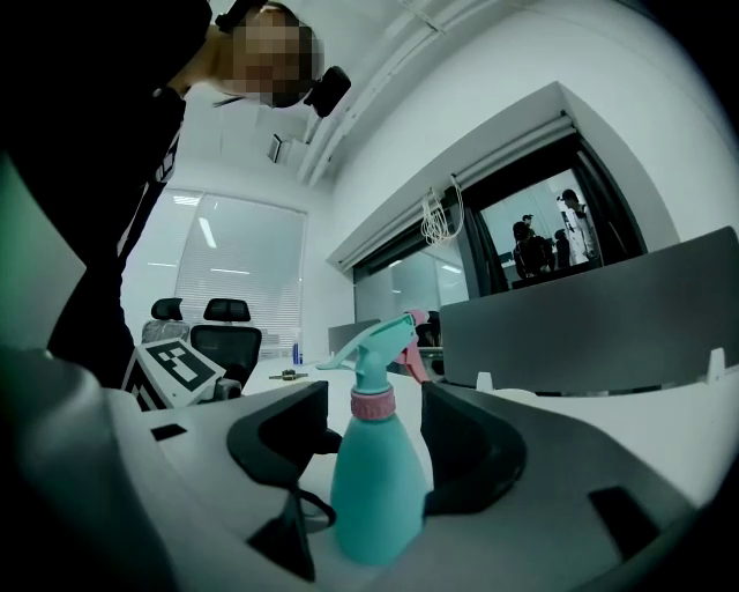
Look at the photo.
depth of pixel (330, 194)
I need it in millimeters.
~2012 millimeters.
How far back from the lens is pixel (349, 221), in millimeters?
~1454 millimeters.
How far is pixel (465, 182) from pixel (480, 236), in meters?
~0.313 meters.
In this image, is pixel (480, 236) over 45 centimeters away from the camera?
Yes.
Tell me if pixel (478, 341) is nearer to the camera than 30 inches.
Yes.
